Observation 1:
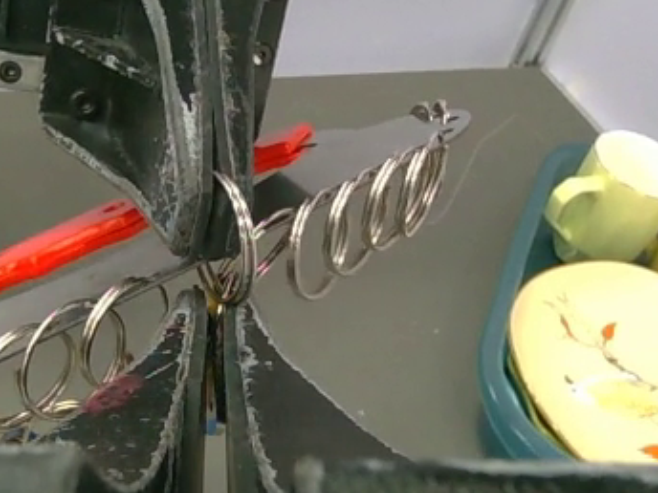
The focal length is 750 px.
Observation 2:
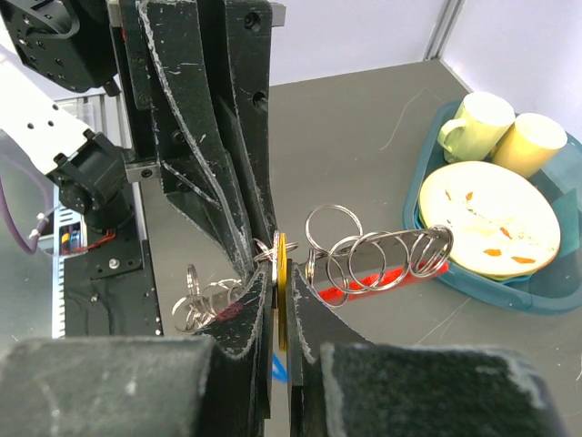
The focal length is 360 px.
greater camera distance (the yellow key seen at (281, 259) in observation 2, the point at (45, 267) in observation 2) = The point at (45, 267) in observation 2
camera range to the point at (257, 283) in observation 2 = 11.7 centimeters
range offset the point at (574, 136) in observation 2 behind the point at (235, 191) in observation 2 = 46.7 centimeters
